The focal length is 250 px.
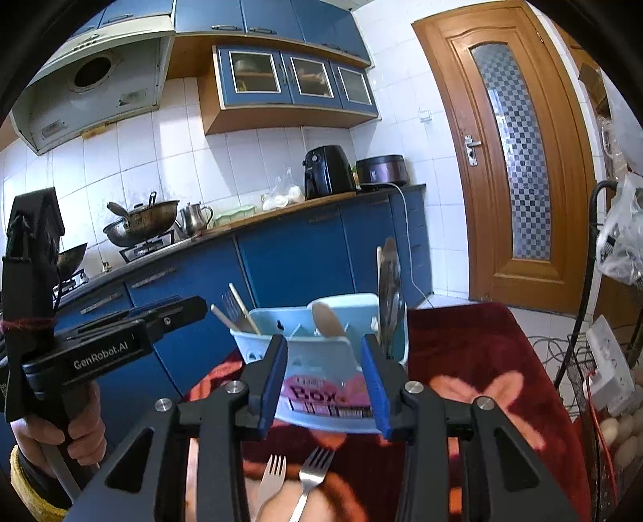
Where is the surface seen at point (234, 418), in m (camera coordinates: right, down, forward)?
(-0.028, 0.044, 0.066)

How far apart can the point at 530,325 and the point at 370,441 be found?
1.348m

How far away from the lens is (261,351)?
0.823ft

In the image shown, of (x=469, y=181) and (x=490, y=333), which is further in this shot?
(x=469, y=181)

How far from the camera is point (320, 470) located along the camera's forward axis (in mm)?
190

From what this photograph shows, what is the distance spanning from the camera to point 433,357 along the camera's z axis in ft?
1.107

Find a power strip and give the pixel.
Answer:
(606, 369)

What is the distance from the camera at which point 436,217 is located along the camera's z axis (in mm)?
1453

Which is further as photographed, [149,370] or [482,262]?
[482,262]

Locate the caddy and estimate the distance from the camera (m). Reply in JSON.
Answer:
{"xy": [258, 340], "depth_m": 0.245}

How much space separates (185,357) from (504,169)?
167.9 centimetres

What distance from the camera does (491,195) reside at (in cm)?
108.5

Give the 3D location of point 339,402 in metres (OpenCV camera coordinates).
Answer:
(0.018, 0.131, 0.238)

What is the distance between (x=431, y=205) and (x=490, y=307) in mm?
1225

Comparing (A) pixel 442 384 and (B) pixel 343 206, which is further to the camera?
(B) pixel 343 206

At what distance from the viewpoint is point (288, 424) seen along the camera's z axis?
0.920ft

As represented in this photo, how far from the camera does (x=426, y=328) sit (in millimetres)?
416

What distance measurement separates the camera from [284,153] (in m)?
1.348

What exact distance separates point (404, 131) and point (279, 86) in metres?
0.858
